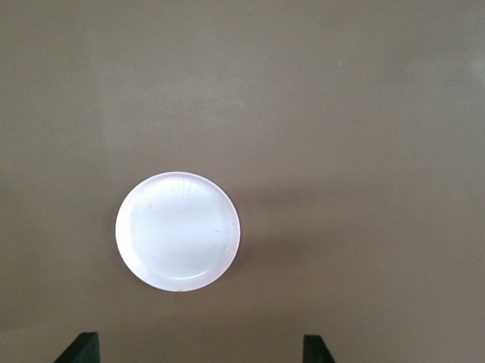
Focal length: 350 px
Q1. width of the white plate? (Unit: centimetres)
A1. 18.4

